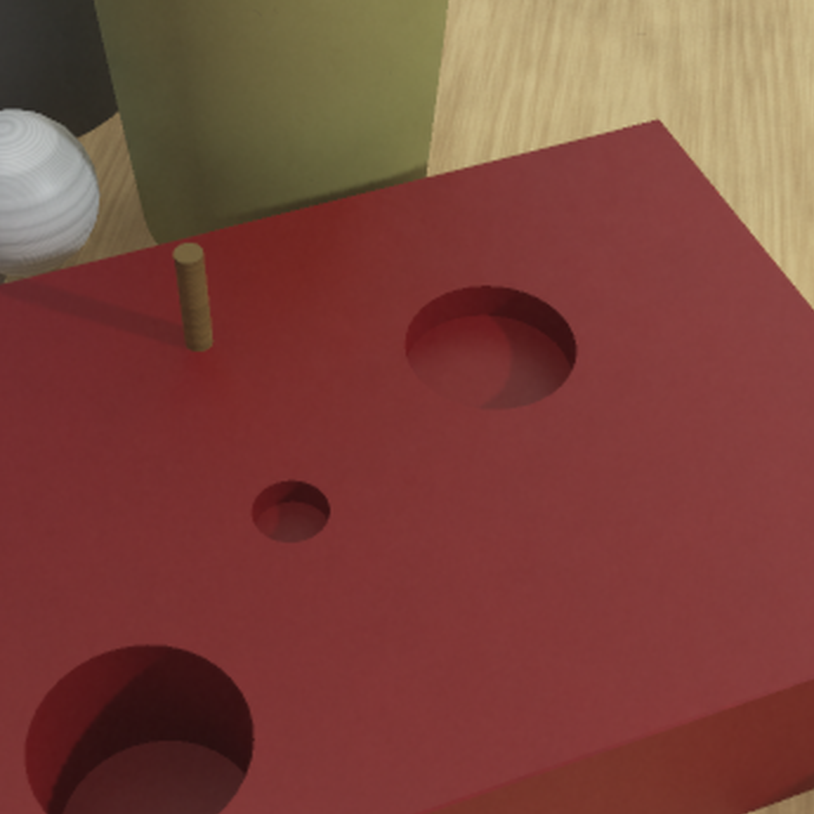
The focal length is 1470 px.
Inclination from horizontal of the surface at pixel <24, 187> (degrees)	48°
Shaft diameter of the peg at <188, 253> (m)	0.006 m
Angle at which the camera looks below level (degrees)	48°
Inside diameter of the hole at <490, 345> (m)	0.033 m
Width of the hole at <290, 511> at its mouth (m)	0.014 m
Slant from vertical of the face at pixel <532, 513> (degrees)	90°
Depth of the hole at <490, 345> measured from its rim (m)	0.008 m
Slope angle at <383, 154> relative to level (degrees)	86°
